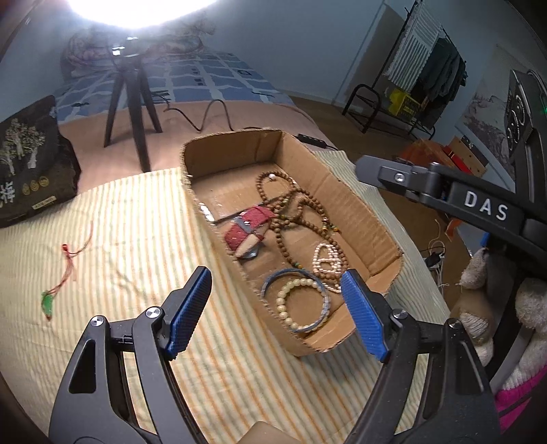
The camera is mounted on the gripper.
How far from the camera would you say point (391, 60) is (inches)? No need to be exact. 47 in
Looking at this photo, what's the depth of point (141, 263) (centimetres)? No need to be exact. 18 cm
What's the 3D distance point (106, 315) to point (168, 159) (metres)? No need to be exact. 0.24 m
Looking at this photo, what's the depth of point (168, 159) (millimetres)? 294 mm
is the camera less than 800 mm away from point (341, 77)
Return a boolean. false
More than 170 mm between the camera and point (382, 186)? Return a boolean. false
